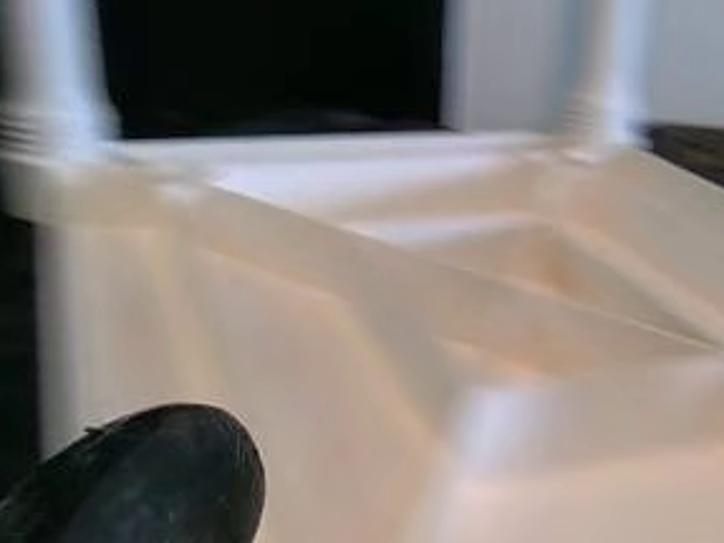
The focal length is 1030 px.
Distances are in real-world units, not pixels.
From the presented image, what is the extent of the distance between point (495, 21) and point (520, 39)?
2.5cm

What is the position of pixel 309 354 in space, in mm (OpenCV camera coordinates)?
(-20, 32, 397)

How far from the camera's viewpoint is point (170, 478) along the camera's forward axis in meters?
0.085

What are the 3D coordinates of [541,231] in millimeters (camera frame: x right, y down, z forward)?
(87, -20, 489)

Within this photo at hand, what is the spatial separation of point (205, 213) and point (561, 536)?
28.5 centimetres

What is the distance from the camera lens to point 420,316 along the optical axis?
0.419 meters

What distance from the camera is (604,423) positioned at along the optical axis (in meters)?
0.335

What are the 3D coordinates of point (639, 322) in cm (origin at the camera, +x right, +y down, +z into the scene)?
(11.2, 2.0, 40.1)

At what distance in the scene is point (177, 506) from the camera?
0.085m

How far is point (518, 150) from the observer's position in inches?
26.16

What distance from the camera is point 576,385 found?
1.086ft

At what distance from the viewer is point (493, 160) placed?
0.627 metres

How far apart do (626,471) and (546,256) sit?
0.547 ft

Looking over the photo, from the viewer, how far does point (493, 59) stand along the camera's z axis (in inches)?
33.73

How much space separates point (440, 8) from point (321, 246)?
0.449m

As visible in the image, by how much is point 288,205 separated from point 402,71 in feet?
1.182

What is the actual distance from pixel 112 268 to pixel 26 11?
170mm

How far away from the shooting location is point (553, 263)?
18.47 inches

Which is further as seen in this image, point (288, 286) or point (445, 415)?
point (288, 286)
